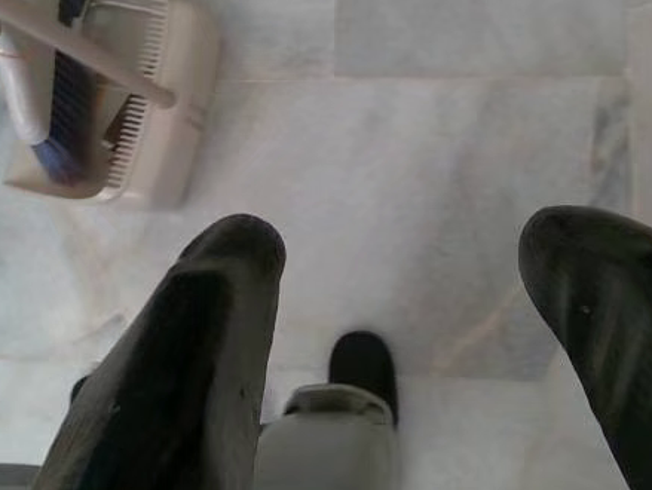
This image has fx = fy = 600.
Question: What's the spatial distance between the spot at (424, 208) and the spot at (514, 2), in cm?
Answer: 25.8

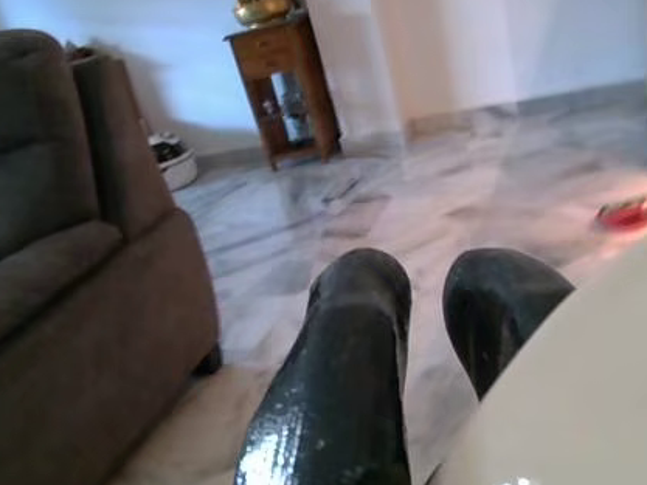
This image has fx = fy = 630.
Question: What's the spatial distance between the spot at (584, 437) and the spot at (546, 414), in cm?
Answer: 0.8

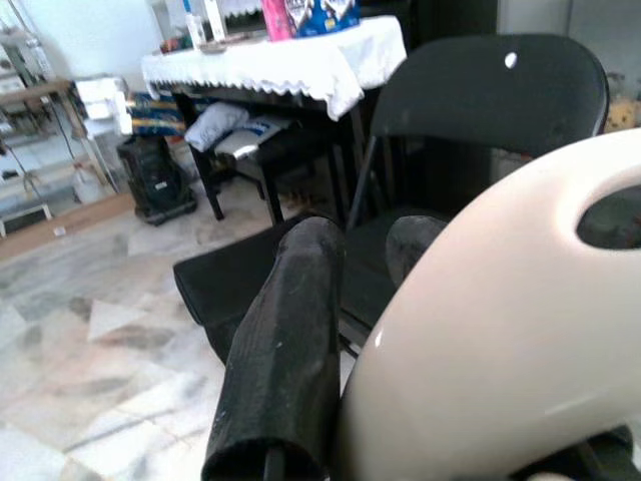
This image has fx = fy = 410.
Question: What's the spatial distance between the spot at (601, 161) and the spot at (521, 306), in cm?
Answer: 3.5

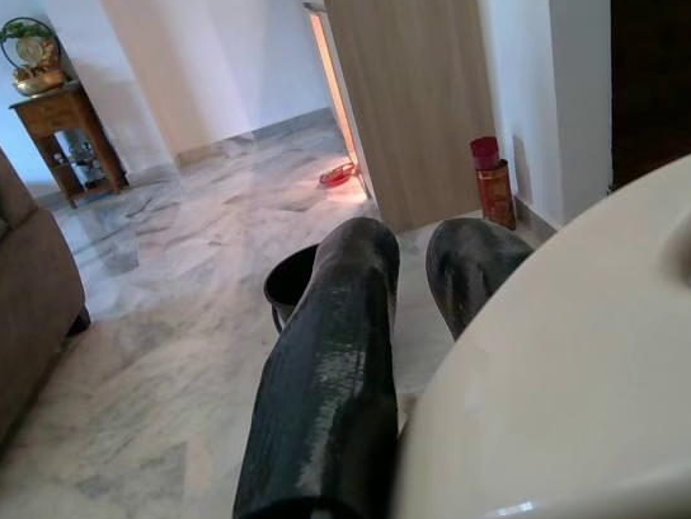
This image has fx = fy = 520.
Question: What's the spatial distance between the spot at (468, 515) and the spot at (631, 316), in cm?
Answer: 3.4

